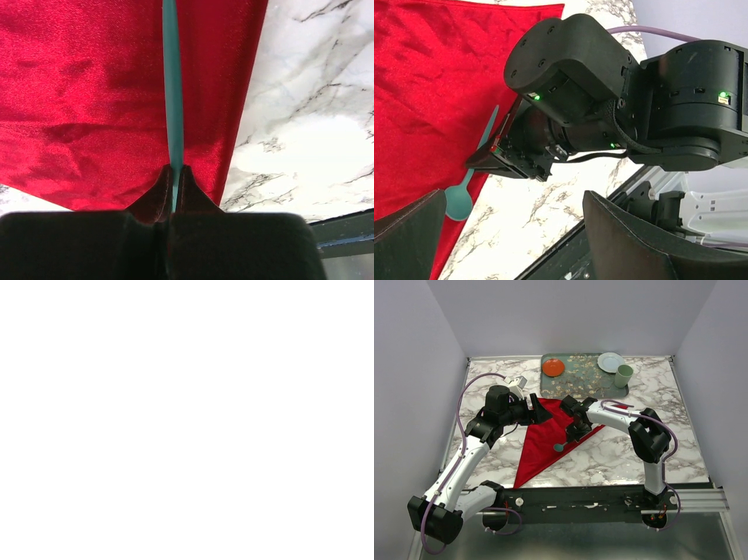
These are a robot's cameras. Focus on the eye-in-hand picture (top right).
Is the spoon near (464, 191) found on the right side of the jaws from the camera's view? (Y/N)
N
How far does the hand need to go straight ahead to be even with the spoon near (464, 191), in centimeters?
12.2cm
